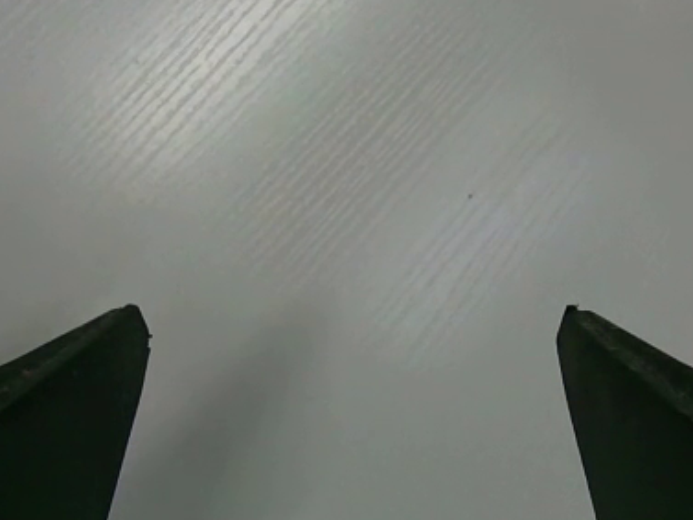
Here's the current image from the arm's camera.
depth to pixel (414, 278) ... 26.6 cm
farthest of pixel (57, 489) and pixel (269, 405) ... Pixel (269, 405)
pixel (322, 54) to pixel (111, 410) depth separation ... 10.9 cm
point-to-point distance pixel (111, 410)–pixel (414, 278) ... 14.9 cm
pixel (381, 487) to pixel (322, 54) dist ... 15.8 cm
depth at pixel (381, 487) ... 26.9 cm
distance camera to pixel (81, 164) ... 22.1 cm
